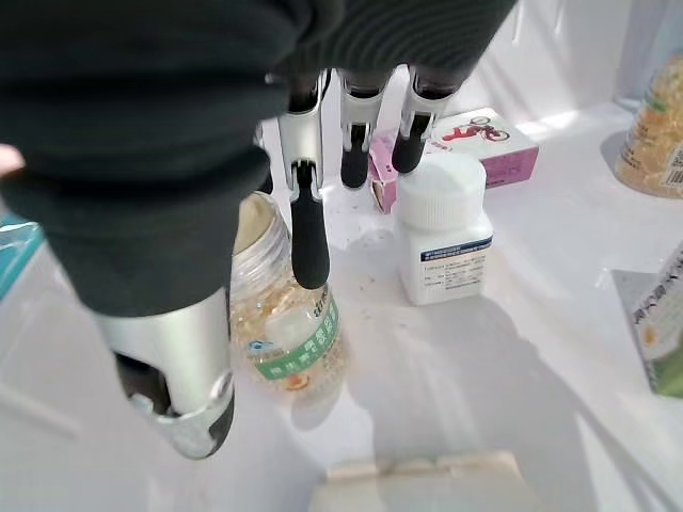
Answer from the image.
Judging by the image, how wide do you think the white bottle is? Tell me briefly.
40 millimetres or so.

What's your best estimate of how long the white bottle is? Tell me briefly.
Somewhere around 72 millimetres.

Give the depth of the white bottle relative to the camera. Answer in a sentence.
Its depth is about 140 millimetres.

